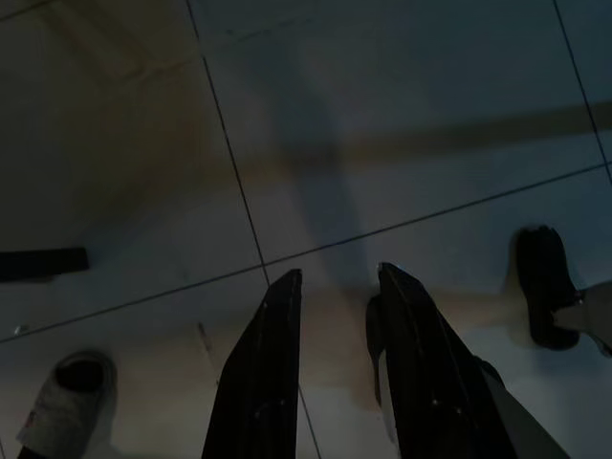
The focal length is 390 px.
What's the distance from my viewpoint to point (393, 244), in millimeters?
Estimated at 642 millimeters.
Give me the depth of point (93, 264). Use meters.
Estimated at 0.697 meters.
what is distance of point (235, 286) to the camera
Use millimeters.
I'd say 668 millimeters.
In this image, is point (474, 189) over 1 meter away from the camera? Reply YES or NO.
NO.
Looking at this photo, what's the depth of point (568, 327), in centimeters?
57.8 centimeters.
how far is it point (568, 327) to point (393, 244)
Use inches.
About 11.3 inches.
